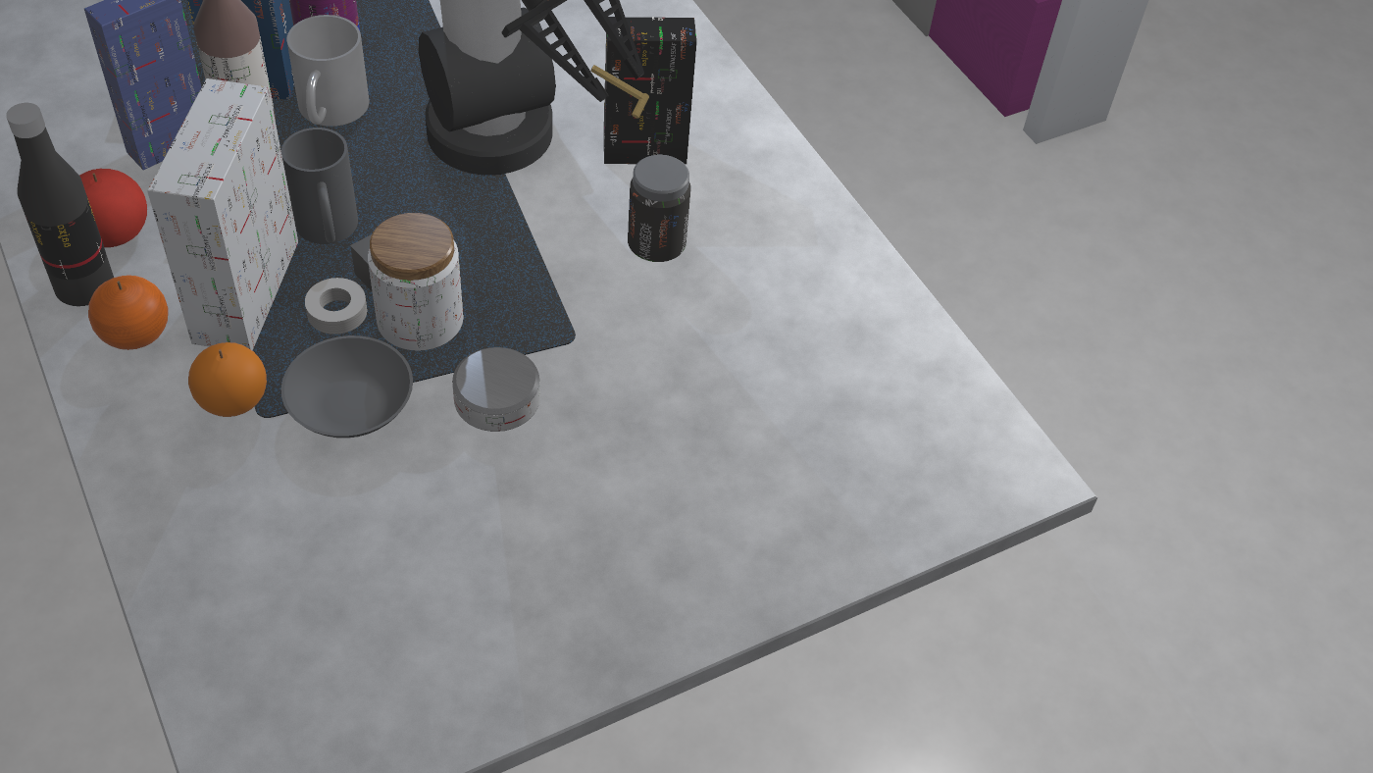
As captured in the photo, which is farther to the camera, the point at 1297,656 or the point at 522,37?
the point at 1297,656

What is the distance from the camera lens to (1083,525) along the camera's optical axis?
8.473ft

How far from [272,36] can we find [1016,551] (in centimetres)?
146.5

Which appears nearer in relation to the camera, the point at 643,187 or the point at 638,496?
the point at 638,496

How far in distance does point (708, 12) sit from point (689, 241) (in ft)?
6.052

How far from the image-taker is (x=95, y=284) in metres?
1.557

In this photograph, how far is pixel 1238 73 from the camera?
11.076 ft

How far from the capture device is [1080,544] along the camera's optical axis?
2.557 metres

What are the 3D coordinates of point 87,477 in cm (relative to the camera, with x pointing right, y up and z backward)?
(-56.1, -8.5, -143.7)

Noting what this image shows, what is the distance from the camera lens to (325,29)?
68.82 inches

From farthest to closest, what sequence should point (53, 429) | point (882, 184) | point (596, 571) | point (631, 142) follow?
point (882, 184)
point (53, 429)
point (631, 142)
point (596, 571)

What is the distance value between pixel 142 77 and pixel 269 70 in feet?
0.551

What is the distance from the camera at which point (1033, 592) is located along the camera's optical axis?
2.492m

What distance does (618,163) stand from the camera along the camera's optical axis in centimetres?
174.9

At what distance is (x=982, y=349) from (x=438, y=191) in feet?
4.564

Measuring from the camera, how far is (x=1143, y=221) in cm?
305.9

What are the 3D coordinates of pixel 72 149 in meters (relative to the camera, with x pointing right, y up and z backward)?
(-0.685, 0.264, -1.711)

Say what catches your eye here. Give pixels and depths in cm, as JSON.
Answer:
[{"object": "box", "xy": [145, 71], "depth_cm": 161.3}]
